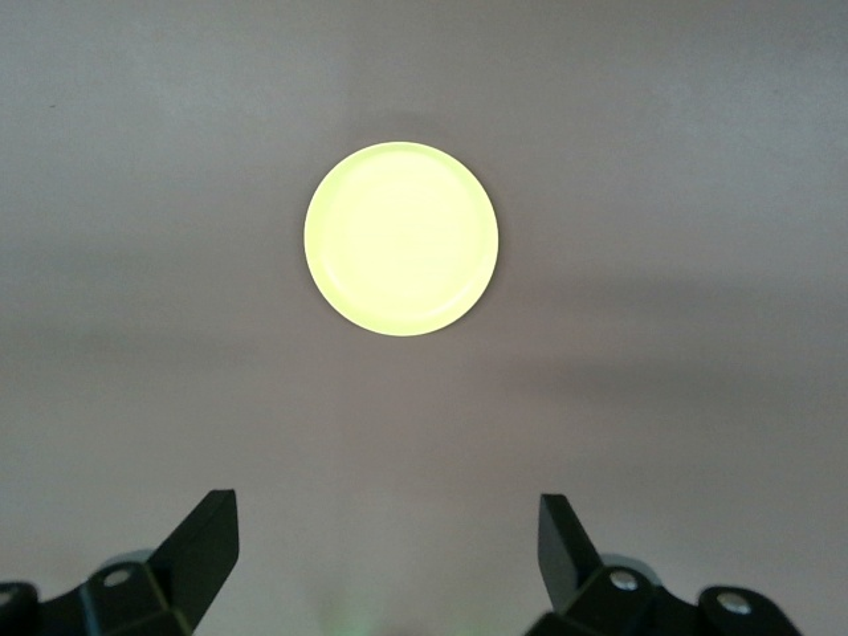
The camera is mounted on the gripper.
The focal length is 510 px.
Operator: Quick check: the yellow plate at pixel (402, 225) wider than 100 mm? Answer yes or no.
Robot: Yes
